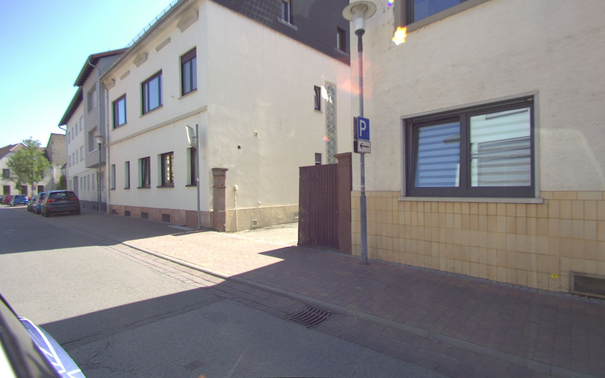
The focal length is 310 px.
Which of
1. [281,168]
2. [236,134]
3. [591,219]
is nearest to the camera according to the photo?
[591,219]

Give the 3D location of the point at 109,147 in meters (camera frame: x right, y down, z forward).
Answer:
(-11.53, -2.38, 19.28)

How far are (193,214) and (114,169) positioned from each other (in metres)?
9.86

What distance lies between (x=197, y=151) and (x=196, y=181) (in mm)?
1443

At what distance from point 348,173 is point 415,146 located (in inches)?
60.8

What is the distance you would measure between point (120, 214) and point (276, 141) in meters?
6.88

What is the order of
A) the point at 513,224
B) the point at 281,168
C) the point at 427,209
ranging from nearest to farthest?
the point at 513,224
the point at 427,209
the point at 281,168

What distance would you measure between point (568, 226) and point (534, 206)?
1.46 feet

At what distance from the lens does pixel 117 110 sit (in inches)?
734

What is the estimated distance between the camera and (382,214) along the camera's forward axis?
244 inches

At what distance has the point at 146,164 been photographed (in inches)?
644

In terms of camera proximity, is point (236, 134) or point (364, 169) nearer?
point (364, 169)

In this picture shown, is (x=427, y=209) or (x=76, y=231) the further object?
(x=76, y=231)

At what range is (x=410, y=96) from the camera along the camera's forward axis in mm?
5821

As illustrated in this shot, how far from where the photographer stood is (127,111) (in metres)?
16.8

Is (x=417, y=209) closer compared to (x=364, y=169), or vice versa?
(x=417, y=209)

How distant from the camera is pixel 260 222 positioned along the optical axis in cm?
971

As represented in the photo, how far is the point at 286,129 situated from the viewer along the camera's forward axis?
1387 centimetres

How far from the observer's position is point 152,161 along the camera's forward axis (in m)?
14.6

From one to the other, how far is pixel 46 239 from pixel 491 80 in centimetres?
927

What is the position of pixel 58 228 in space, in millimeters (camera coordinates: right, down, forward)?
(-6747, 1119, 8861)

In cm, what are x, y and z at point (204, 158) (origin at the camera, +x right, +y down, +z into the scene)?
(-335, -101, 1125)

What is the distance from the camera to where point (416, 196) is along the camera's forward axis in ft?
18.7
